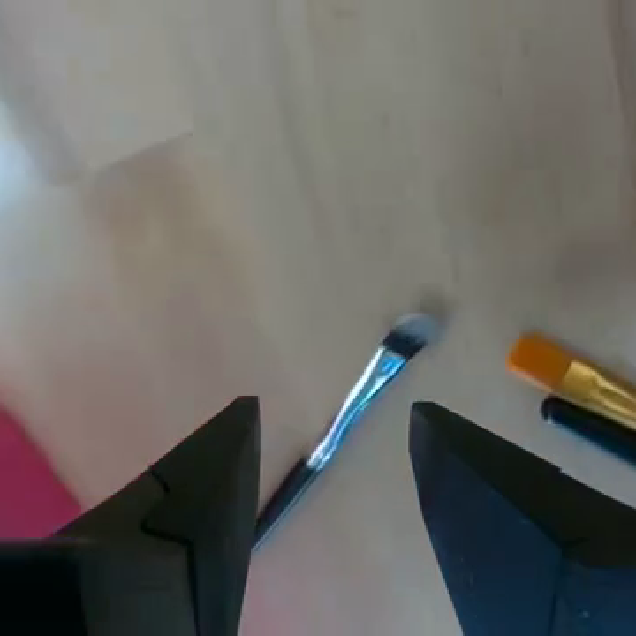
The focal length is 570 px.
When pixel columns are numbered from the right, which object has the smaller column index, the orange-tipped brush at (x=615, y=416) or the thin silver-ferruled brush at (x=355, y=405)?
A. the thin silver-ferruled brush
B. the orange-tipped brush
B
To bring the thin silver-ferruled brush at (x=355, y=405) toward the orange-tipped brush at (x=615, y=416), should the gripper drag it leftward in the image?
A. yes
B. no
B
